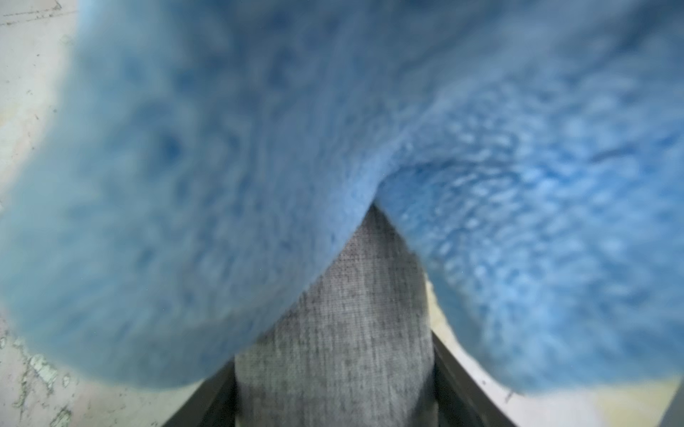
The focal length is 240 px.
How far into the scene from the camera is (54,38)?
0.148 meters

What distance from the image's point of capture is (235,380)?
7.7 centimetres

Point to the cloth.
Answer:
[222, 148]

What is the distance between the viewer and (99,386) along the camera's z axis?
0.359 ft

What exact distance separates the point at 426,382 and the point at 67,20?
26.7 centimetres

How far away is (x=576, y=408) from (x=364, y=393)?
0.093 m

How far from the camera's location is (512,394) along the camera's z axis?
9.5cm

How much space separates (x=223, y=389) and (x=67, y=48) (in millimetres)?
208

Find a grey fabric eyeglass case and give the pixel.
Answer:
(348, 333)

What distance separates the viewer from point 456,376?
0.075m

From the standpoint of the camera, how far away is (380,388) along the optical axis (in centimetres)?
6.5

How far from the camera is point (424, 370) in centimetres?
7.0

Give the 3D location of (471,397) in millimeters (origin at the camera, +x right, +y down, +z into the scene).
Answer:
(38, 51, 68)

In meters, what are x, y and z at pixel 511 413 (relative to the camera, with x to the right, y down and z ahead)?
(0.068, 0.075, 0.094)

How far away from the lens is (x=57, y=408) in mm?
110
